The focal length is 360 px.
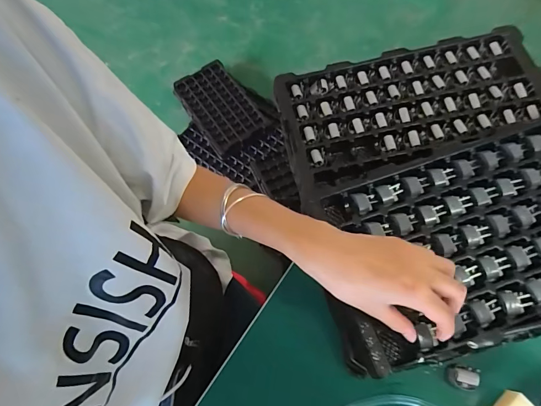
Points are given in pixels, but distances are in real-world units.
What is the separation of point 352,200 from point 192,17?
63.47 inches

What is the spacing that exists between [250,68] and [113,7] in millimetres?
803

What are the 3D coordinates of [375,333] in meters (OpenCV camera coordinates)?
(0.102, 0.127, 0.349)

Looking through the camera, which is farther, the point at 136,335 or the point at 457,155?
the point at 457,155

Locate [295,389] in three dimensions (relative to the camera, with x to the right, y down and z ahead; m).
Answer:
(0.028, 0.210, 0.401)

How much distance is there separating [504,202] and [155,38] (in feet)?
5.54

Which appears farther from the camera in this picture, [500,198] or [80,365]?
[500,198]

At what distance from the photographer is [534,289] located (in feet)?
1.19

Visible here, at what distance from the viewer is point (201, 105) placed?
136.3cm

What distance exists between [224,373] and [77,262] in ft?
0.79

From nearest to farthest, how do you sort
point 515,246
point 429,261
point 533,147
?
1. point 429,261
2. point 515,246
3. point 533,147

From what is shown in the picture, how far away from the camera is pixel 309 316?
41.5cm

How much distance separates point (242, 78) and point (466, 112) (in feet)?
3.80

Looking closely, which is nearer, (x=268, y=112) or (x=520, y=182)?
(x=520, y=182)

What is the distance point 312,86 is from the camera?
500mm

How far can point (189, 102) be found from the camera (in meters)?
1.37

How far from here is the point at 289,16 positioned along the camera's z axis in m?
1.58

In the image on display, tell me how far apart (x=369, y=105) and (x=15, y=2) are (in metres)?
0.40

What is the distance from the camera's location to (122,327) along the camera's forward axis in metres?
0.32

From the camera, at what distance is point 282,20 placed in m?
1.59

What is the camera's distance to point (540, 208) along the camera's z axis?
1.301ft

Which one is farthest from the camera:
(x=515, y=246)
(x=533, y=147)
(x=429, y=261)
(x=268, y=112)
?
(x=268, y=112)

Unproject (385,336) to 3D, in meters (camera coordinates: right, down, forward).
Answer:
(0.113, 0.131, 0.349)
